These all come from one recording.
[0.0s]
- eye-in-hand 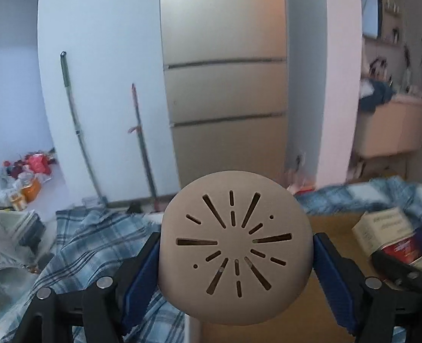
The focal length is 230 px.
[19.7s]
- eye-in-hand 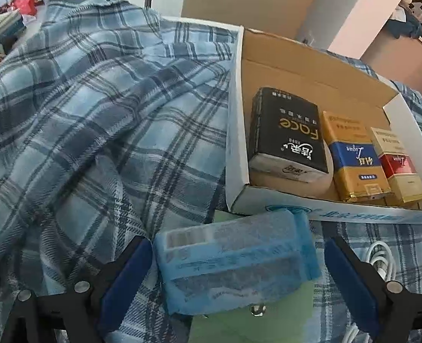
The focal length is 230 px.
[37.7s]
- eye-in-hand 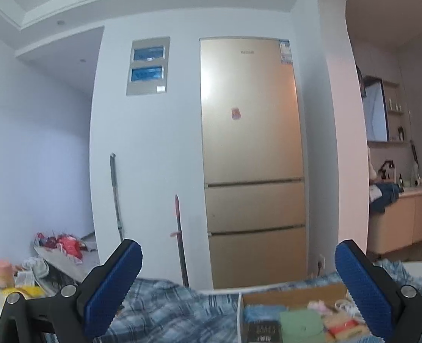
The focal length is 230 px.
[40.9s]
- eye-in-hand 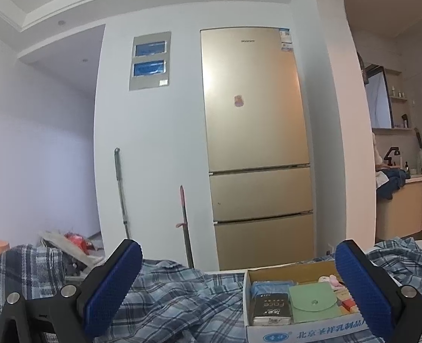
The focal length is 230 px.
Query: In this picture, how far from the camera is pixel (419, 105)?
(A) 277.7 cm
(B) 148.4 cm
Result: B
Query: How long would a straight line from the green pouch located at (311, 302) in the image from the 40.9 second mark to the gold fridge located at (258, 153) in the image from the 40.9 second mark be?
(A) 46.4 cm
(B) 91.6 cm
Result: B
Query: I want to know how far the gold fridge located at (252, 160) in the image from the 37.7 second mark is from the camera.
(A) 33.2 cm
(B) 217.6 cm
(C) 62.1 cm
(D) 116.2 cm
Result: D
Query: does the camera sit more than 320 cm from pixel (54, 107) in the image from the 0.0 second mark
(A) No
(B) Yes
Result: A
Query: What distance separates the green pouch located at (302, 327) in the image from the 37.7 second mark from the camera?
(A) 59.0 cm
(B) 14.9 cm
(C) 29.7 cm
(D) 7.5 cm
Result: C
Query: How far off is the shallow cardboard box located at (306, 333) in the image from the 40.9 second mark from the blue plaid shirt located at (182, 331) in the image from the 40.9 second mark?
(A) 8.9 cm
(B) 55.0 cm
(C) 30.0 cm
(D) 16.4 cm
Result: D
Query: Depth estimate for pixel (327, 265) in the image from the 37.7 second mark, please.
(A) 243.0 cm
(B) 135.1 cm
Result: B
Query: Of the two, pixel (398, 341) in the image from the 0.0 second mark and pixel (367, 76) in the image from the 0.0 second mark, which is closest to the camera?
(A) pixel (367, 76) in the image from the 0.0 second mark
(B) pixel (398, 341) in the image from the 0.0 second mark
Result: B
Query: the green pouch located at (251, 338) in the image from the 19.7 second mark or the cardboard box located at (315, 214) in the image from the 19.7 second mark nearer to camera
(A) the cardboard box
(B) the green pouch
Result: B
